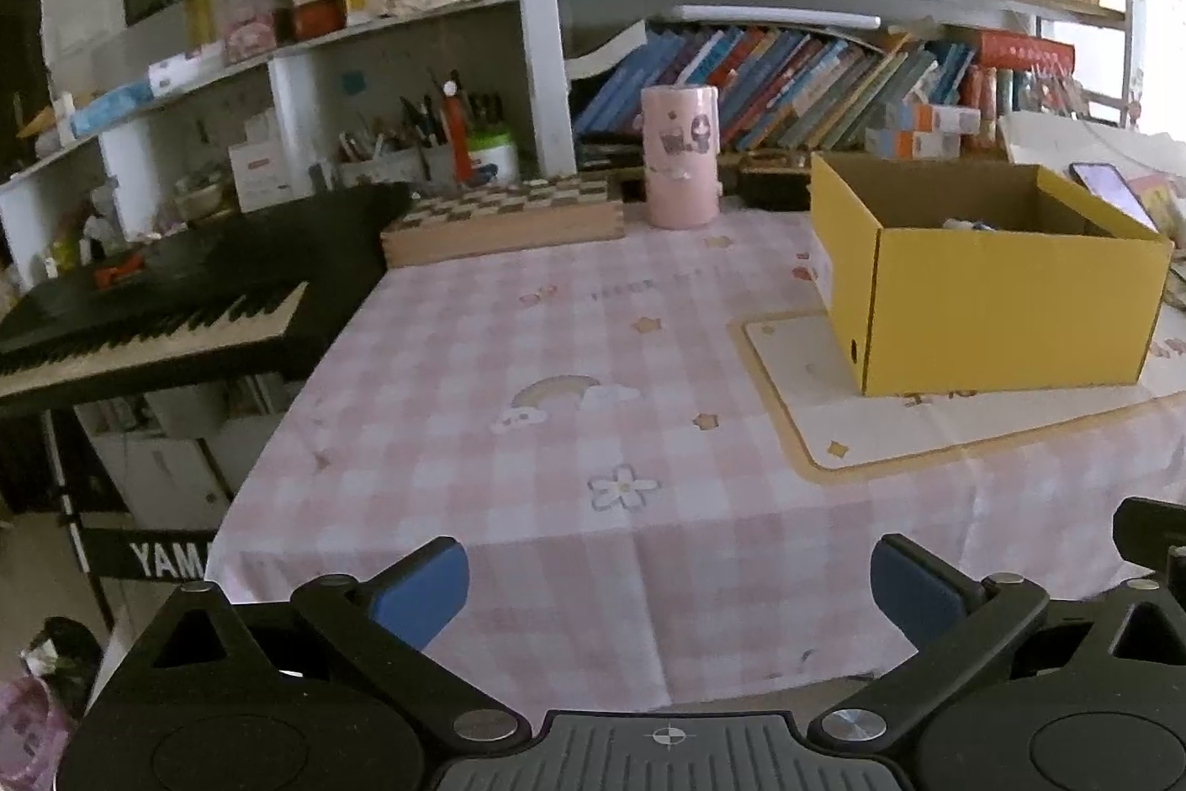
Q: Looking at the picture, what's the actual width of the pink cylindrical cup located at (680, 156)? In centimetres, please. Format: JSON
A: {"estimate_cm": 8.4}
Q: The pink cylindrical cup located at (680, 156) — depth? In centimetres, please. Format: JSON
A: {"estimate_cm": 66.7}
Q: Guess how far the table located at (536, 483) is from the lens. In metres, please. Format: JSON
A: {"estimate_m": 0.356}
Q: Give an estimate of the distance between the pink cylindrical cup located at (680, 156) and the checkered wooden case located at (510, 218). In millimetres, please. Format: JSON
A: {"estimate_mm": 201}
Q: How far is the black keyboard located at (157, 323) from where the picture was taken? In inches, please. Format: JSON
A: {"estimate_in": 23.5}
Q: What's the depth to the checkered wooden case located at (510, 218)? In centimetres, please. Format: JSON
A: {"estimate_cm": 67.0}
